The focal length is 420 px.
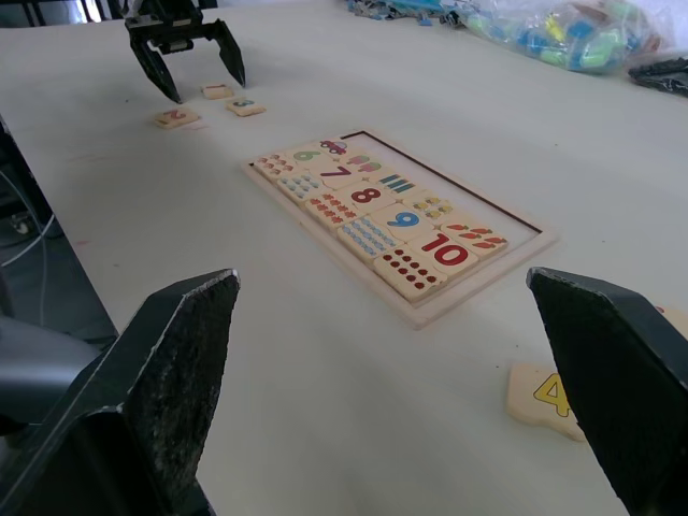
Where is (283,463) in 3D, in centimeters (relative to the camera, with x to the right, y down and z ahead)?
(-2.2, 8.1, 16.2)

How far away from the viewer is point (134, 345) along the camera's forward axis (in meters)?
0.064

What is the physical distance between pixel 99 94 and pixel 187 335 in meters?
0.481

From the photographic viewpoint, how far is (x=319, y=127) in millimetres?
404

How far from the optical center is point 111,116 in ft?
1.328

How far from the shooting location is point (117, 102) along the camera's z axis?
0.432 m

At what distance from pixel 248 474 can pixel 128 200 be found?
0.215 meters

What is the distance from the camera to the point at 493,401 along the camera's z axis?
0.187 meters

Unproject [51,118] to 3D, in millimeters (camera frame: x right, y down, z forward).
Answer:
(-276, -131, 397)

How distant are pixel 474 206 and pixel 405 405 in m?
0.176

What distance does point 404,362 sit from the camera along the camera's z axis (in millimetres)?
201

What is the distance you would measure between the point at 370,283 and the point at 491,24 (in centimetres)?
72.4

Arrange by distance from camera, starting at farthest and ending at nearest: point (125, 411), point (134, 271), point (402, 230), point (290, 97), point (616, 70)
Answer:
point (616, 70) → point (290, 97) → point (402, 230) → point (134, 271) → point (125, 411)

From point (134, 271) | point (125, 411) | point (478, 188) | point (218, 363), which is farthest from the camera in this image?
point (478, 188)

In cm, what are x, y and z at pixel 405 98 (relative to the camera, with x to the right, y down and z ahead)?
(7.5, -18.1, 47.9)

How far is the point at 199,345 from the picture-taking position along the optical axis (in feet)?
0.255

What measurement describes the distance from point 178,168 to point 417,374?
0.246 meters

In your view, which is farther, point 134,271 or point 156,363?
point 134,271

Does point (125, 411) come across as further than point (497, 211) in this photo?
No

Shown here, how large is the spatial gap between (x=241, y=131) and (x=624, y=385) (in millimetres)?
376

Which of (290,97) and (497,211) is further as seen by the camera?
(290,97)

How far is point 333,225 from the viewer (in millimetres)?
278

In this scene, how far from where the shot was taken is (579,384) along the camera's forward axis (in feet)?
0.268
